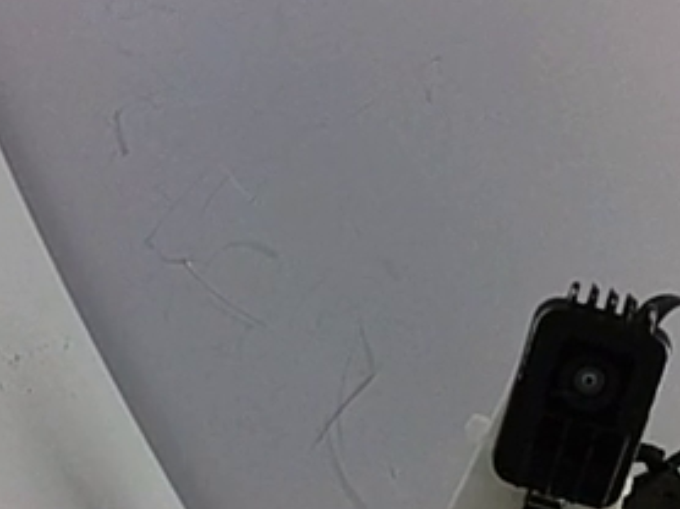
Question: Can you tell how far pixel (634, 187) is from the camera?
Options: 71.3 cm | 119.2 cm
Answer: 71.3 cm

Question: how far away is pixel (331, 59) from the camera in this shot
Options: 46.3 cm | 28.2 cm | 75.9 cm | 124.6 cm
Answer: 75.9 cm

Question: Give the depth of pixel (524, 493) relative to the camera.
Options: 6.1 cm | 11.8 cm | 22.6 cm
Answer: 22.6 cm

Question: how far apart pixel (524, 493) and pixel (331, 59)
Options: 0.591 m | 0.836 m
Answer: 0.591 m

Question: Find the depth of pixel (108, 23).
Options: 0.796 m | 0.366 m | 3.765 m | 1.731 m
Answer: 0.796 m

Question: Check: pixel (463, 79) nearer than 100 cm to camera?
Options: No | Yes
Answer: Yes

